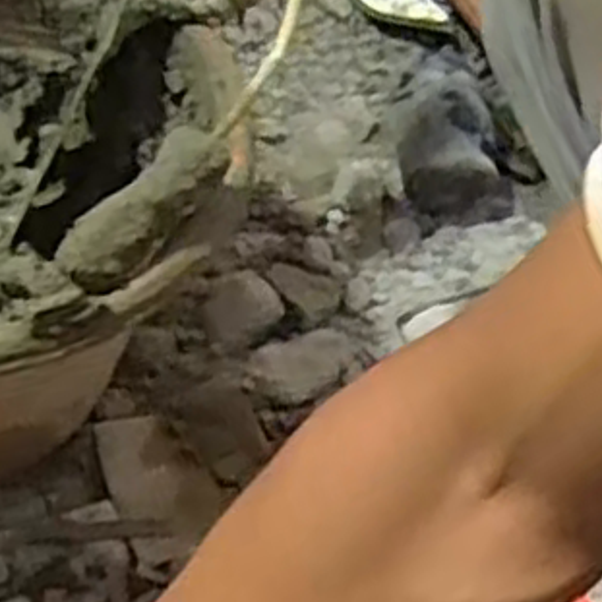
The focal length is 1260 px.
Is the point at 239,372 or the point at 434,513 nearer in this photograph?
the point at 434,513

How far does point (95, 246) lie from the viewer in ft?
1.641

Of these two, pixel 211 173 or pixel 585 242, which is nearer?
pixel 585 242

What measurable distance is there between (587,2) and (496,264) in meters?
0.442

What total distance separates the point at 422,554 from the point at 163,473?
1.133ft

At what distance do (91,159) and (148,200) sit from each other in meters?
0.157

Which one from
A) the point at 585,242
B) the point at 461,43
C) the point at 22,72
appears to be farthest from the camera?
the point at 461,43

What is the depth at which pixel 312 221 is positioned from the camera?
77.6cm

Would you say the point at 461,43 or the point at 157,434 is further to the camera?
the point at 461,43

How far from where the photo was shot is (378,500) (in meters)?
0.343

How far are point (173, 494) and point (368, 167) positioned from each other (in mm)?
252

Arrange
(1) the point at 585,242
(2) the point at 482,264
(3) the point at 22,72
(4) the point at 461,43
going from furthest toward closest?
(4) the point at 461,43 > (2) the point at 482,264 > (3) the point at 22,72 > (1) the point at 585,242

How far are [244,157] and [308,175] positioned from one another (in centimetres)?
23.6

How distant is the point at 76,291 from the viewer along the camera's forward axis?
0.495m

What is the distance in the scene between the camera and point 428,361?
35.0 cm

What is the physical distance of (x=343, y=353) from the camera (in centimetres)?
72.7

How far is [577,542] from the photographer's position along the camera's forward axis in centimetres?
33.8

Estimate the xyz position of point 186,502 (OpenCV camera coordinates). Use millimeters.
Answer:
(-58, 102, 661)

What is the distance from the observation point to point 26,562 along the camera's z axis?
0.636 meters

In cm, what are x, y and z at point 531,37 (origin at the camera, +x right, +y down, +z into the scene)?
(6.5, -7.4, 34.5)

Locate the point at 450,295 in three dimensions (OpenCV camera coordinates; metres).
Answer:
(0.089, -0.004, 0.754)

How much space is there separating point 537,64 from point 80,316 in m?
0.224

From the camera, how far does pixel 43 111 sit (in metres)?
0.692
